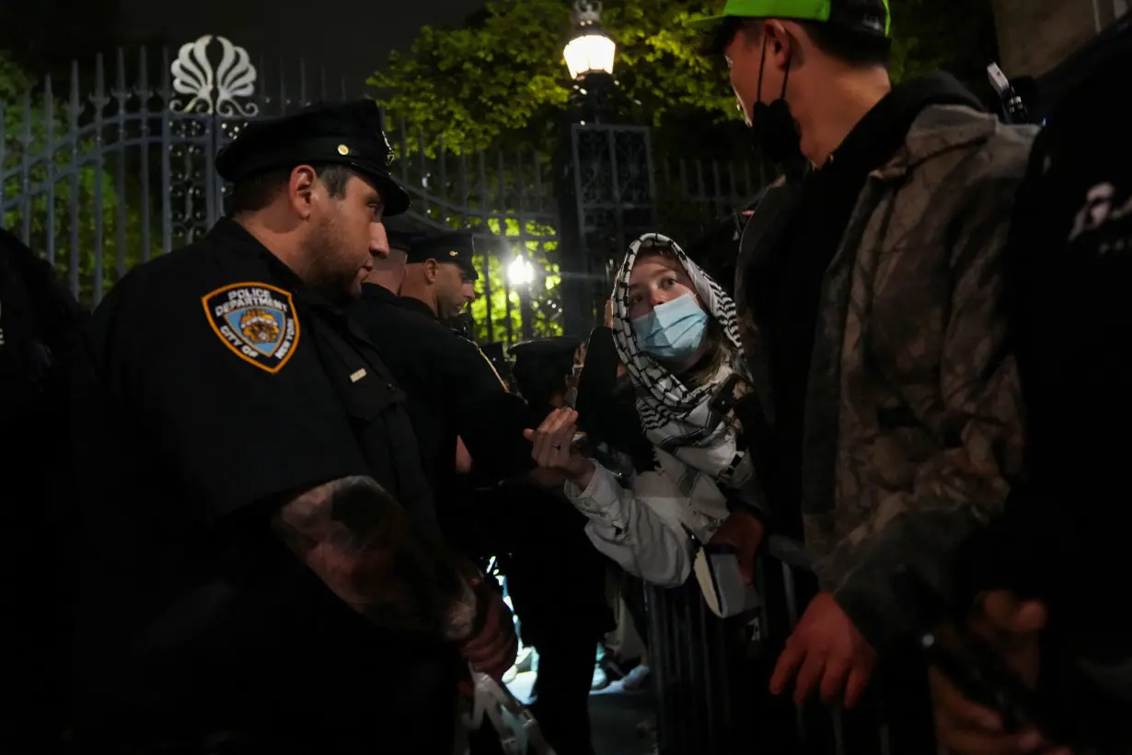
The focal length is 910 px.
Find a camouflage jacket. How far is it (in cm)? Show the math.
Pixel: (904, 364)
Opposite edges: (872, 640), (940, 105)
Span in the image = √((940 - 872)² + (640 - 105)²) = 539 px
Real span ≈ 58.6 cm
Depth = focal length × real span / span in the image = 910 × 58.6 / 539 = 98.9 cm
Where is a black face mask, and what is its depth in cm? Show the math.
Pixel: (774, 123)
Opposite edges: (763, 40), (782, 164)
Span in the image = √((782 - 763)² + (164 - 40)²) = 125 px
Real span ≈ 17.3 cm
Depth = focal length × real span / span in the image = 910 × 17.3 / 125 = 125.9 cm
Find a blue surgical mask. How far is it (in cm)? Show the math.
Pixel: (672, 329)
Opposite edges: (638, 343), (707, 314)
Span in the image = √((707 - 638)² + (343 - 314)²) = 75 px
Real span ≈ 14.5 cm
Depth = focal length × real span / span in the image = 910 × 14.5 / 75 = 175.9 cm
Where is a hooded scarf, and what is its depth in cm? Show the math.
Pixel: (669, 394)
Opposite edges: (644, 236), (721, 487)
Span in the image = √((721 - 644)² + (487 - 236)²) = 263 px
Real span ≈ 48.9 cm
Depth = focal length × real span / span in the image = 910 × 48.9 / 263 = 169.2 cm
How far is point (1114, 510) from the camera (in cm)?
77.7
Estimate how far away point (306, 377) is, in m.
1.183
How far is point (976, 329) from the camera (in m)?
0.929
